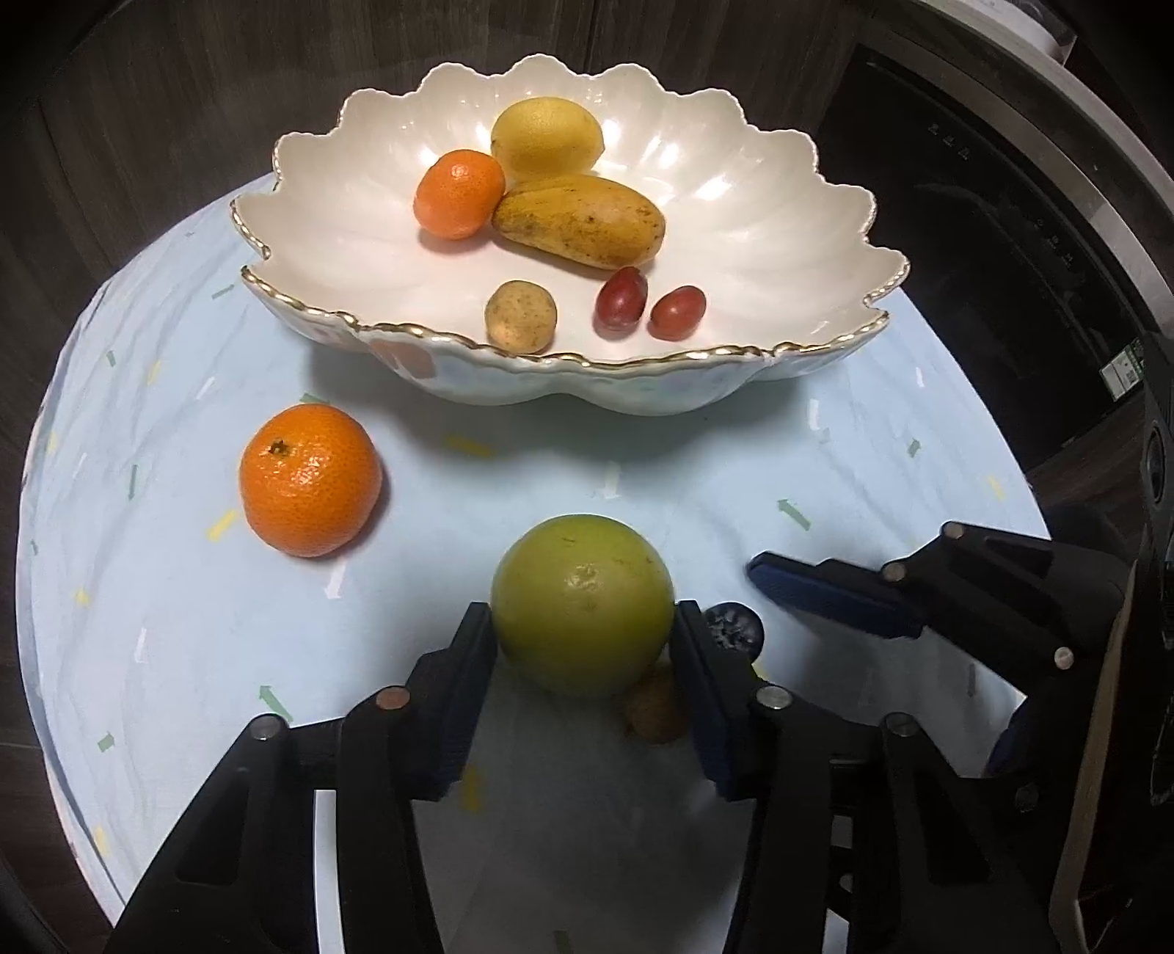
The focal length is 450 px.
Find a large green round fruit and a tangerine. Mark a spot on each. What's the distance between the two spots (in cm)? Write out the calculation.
Large green round fruit: pixel (580, 601), depth ≈ 9.5 cm
Tangerine: pixel (312, 475), depth ≈ 10.9 cm
Offset across the image ≈ 8.0 cm
Depth offset = 10.9 - 9.5 = 1.4 cm
Distance = √(offset across the image² + depth offset²) = √(8.0² + 1.4²) = 8.1 cm
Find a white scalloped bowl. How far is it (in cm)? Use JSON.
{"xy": [780, 256], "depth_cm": 19.2}
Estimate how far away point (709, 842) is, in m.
0.107
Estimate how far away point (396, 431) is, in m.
0.150
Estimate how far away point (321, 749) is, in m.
0.066
